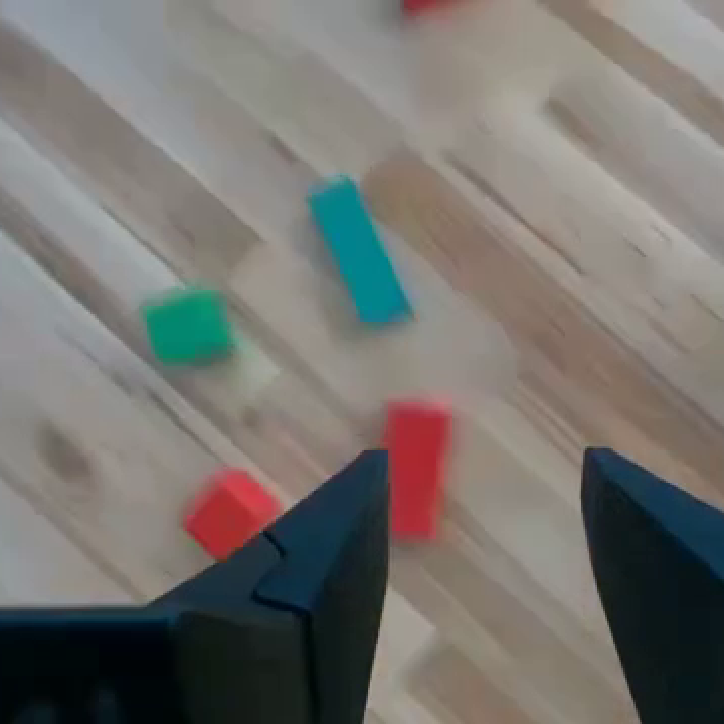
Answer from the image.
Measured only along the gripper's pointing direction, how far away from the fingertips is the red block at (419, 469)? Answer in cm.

17.7 cm

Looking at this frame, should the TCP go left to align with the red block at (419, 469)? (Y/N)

Y

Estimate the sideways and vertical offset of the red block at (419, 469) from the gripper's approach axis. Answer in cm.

1.7 cm left, then 10.1 cm down

